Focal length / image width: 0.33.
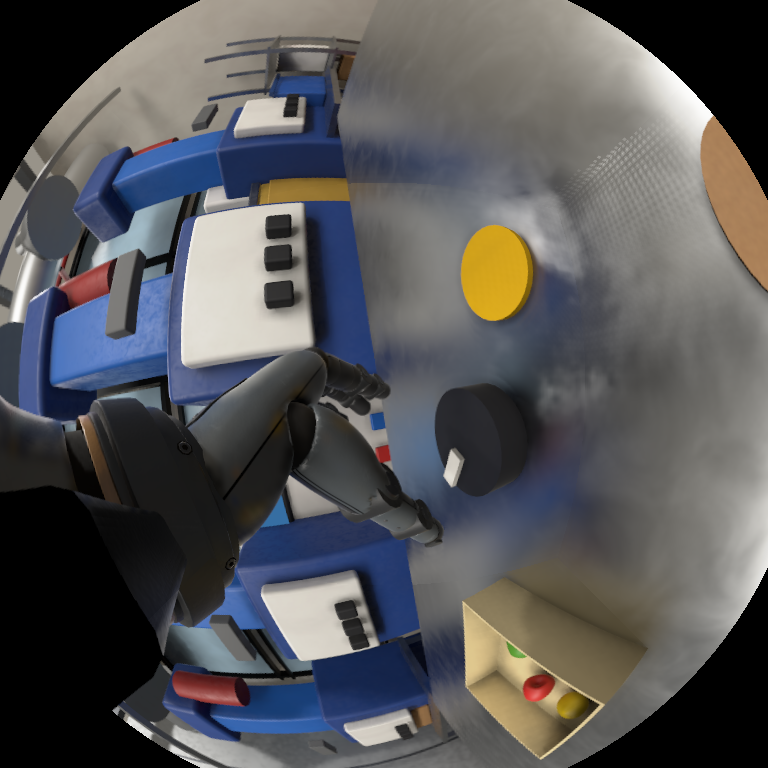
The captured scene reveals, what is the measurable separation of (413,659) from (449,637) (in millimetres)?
1218

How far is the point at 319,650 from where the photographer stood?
0.666 m

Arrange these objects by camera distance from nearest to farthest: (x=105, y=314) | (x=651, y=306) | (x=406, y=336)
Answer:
(x=651, y=306) < (x=406, y=336) < (x=105, y=314)

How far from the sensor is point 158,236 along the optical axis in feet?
4.679

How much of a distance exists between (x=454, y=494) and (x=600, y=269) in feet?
0.929

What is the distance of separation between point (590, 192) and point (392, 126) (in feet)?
1.226

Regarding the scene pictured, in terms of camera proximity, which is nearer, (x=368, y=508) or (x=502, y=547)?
(x=368, y=508)

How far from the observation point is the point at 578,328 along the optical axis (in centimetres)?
12.3

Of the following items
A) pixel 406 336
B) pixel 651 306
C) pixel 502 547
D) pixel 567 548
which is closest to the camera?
pixel 651 306

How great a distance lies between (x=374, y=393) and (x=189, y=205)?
3105 mm

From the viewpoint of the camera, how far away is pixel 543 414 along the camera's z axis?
0.160 metres

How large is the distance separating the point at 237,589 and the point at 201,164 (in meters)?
2.354

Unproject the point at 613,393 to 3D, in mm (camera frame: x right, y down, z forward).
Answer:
(131, 5, 105)

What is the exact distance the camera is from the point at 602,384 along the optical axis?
0.112 metres

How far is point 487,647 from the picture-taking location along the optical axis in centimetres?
17.9

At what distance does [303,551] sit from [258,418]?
1.075m

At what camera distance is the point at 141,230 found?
53.22 inches

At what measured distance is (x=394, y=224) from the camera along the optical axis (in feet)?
1.112

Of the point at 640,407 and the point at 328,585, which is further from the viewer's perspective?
the point at 328,585

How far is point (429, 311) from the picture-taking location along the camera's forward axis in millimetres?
294

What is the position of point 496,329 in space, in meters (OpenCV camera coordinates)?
(0.093, -0.045, 0.196)

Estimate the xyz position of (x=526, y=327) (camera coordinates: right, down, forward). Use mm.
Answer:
(104, -41, 165)

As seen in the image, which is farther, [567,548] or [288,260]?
[288,260]
